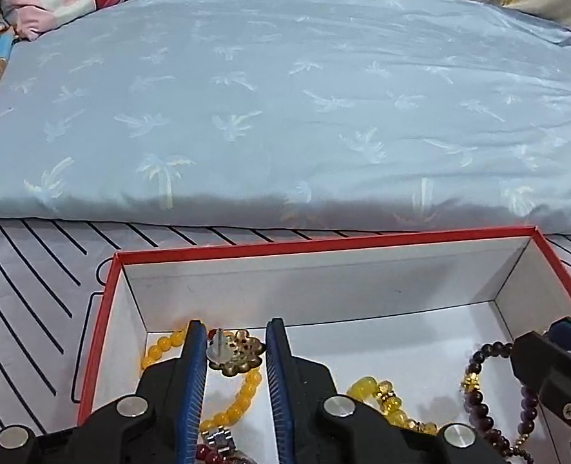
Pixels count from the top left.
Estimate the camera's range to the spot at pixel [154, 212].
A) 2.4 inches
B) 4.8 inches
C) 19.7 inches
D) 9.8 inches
D
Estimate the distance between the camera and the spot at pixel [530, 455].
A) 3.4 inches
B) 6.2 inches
B
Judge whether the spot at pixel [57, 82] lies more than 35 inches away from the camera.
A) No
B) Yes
A
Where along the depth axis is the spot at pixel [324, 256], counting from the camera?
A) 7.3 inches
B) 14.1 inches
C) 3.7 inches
A
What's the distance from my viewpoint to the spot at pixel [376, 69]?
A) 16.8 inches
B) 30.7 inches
A
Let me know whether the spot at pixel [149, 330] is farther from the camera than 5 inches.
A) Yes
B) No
A
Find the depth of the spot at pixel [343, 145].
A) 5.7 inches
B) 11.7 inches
B
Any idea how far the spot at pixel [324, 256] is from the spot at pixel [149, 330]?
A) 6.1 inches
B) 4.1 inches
B
